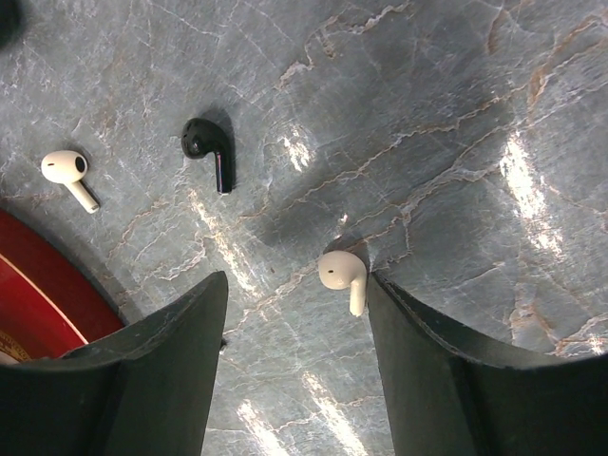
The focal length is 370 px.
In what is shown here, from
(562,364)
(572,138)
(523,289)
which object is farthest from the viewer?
(523,289)

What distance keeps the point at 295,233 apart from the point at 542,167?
90mm

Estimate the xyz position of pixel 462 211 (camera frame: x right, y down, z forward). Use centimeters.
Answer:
(5.6, -0.6, 12.9)

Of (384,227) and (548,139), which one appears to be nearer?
(548,139)

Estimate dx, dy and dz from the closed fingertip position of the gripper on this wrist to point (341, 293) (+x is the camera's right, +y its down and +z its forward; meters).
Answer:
(0.019, 0.007, 0.011)

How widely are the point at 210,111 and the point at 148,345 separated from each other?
0.314ft

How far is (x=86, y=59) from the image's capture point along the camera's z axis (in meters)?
0.15

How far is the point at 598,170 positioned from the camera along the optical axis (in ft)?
0.36

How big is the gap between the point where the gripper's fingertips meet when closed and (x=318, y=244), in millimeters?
17

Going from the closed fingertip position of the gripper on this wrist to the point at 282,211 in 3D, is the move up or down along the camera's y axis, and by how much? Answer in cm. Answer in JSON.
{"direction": "up", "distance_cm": 2.8}

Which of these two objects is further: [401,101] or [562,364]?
[401,101]

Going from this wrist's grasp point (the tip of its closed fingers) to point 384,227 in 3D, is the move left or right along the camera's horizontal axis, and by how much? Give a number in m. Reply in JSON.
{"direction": "right", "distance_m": 0.033}

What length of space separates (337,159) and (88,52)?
4.37 inches

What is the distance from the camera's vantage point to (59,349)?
24.6cm

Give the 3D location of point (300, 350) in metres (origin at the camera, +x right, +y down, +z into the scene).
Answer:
(-0.001, 0.059, 0.181)

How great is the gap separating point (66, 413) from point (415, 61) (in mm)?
121

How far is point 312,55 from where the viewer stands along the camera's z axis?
0.12 m

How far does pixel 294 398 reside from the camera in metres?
0.20

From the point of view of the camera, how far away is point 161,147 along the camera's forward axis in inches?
6.21

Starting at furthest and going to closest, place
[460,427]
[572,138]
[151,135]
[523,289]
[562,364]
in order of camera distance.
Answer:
[151,135], [523,289], [572,138], [460,427], [562,364]

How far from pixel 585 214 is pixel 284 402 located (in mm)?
165

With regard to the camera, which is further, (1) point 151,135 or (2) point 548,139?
(1) point 151,135

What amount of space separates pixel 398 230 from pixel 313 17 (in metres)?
0.08

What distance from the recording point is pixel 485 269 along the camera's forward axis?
0.442 feet

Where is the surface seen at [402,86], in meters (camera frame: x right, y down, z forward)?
(0.032, -0.046, 0.118)

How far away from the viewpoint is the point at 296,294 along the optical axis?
16.8 centimetres

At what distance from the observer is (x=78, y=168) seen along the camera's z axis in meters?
0.17
